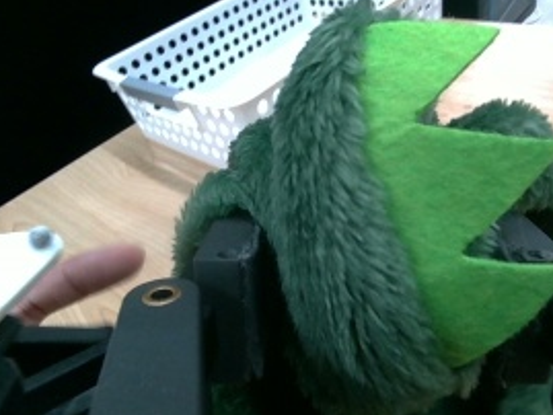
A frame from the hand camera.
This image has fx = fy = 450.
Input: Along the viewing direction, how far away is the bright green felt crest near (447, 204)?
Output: about 6.8 cm
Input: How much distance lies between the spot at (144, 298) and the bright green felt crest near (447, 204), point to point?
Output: about 5.0 cm
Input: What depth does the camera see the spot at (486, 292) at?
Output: about 6.6 cm
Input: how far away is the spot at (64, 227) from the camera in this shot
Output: about 39.9 cm
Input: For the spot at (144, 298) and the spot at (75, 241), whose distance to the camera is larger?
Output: the spot at (75, 241)
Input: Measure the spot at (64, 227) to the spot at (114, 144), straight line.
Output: about 12.9 cm
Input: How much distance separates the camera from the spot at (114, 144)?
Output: about 49.7 cm
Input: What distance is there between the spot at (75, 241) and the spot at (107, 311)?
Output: about 9.8 cm
